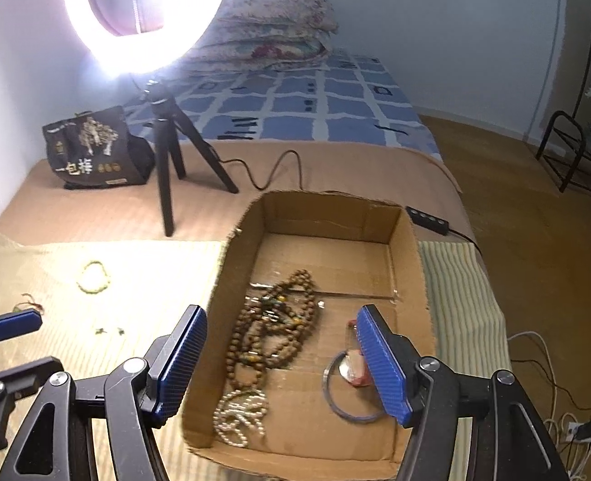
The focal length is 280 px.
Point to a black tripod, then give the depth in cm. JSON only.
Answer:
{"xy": [165, 171], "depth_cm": 31.5}

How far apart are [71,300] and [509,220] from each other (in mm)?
1251

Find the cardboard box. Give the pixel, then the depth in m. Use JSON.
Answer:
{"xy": [324, 202], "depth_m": 0.296}

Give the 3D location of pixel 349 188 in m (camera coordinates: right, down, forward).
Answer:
(0.080, -0.075, 0.400)

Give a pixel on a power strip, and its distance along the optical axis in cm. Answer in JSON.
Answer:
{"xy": [428, 216], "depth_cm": 35.1}

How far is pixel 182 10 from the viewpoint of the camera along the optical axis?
166 mm

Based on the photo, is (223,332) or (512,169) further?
(512,169)

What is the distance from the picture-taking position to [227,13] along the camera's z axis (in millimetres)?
707

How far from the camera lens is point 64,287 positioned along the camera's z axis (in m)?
0.279

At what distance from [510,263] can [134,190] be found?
3.359 feet

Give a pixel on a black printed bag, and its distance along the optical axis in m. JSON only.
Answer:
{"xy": [97, 152], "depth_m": 0.375}

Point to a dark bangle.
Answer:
(349, 407)

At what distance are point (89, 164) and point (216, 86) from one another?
555mm

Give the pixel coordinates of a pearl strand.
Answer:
(242, 416)

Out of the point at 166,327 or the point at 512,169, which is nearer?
the point at 166,327

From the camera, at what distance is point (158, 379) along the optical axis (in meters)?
0.066

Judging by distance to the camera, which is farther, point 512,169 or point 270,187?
point 512,169

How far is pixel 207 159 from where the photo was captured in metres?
0.358

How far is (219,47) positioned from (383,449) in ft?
3.782

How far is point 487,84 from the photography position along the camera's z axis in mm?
1139

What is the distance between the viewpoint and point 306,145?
0.484 metres

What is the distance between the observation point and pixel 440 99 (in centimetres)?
129.1

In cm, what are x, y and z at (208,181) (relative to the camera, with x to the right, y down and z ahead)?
(-13.7, -9.4, 42.1)
